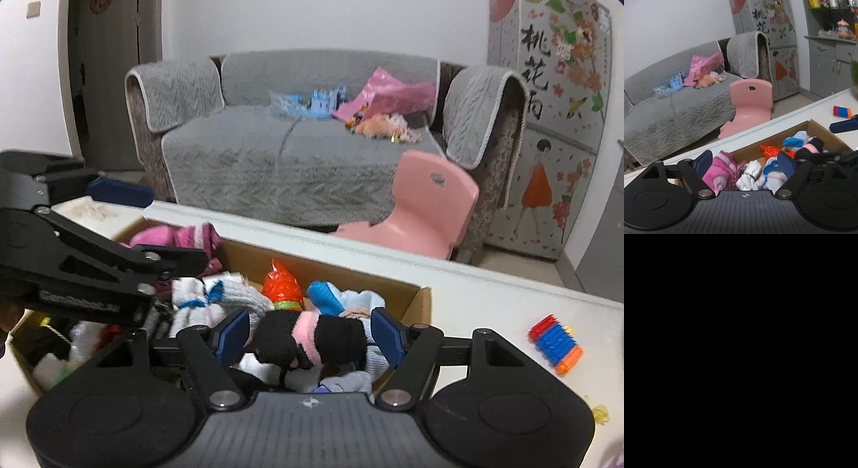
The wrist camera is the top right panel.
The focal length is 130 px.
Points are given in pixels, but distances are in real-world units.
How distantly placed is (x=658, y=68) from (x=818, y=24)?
168.1 centimetres

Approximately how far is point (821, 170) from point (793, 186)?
3.3 cm

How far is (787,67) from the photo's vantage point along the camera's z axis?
1.282 metres

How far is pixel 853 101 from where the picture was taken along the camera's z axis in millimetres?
393

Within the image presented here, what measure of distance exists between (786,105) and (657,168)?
1390 millimetres

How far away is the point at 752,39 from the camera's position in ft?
2.681

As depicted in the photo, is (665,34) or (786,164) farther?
(665,34)

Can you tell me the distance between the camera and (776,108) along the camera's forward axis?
4.323ft

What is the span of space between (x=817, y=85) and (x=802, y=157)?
126.7 cm

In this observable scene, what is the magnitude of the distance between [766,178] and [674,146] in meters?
0.951

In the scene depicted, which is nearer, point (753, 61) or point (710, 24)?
point (753, 61)

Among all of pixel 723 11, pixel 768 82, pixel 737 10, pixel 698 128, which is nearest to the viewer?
pixel 768 82

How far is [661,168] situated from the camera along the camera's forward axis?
0.080 m

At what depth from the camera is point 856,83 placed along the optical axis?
1.190 feet

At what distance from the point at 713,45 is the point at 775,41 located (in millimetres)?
641

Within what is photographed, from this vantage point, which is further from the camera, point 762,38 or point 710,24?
point 710,24

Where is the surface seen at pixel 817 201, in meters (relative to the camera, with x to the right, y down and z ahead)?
(0.035, 0.039, 0.046)

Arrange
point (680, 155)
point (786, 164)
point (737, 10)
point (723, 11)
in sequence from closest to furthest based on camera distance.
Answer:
point (786, 164)
point (680, 155)
point (737, 10)
point (723, 11)

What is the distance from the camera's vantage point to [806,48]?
1106mm

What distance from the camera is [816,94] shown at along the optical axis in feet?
4.081

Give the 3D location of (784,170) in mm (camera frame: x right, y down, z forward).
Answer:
(42, 51, 117)

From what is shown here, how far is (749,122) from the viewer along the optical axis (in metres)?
0.801

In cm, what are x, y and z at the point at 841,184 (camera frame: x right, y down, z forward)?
(5.7, 3.8, 5.3)
